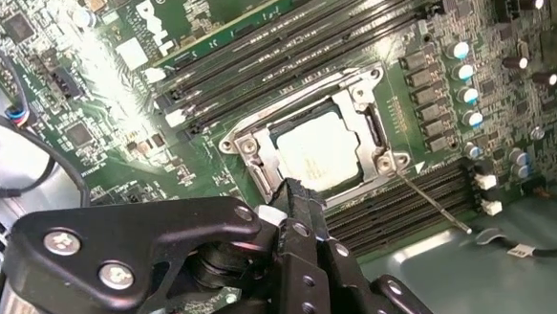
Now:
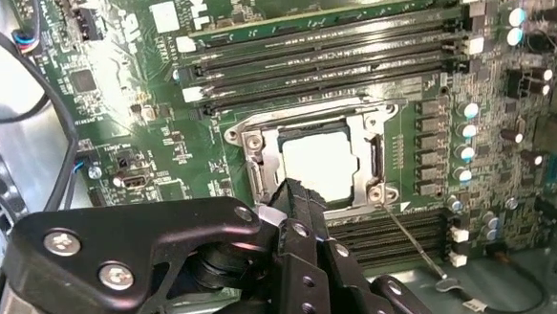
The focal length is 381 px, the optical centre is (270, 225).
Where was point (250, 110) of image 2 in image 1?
[237, 117]
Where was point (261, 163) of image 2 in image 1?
[261, 164]
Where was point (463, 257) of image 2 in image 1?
[498, 204]
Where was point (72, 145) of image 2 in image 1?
[84, 196]
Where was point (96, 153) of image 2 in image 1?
[108, 197]
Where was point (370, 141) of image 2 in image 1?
[363, 112]
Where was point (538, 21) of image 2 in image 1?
out of view
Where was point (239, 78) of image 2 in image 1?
[216, 90]
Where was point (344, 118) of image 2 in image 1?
[330, 97]
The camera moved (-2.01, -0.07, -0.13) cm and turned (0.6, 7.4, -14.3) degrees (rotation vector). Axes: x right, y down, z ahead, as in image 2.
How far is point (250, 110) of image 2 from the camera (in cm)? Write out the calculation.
In image 1: (237, 117)
Lens distortion: small
Without the rotation = (237, 117) rotated by (-0.6, -7.4, 14.3) degrees = (215, 109)
Shift in x = 215 − 250 = -35 px
Pixels from centre = 215 − 270 = -55 px
Depth = (focal length × move right − pixels from centre × move ahead) / shift = (381 × (-2.01) − (-55) × (-0.13)) / (-35) = (-765.81 − 7.15) / (-35) = -772.96 / (-35) = 22.1 cm
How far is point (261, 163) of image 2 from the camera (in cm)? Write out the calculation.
In image 1: (261, 164)
Lens distortion: small
Without the rotation = (261, 164) rotated by (-0.6, -7.4, 14.3) degrees = (227, 161)
Shift in x = 227 − 261 = -34 px
Pixels from centre = 227 − 270 = -43 px
Depth = (focal length × move right − pixels from centre × move ahead) / shift = (381 × (-2.01) − (-43) × (-0.13)) / (-34) = (-765.81 − 5.59) / (-34) = -771.4 / (-34) = 22.7 cm
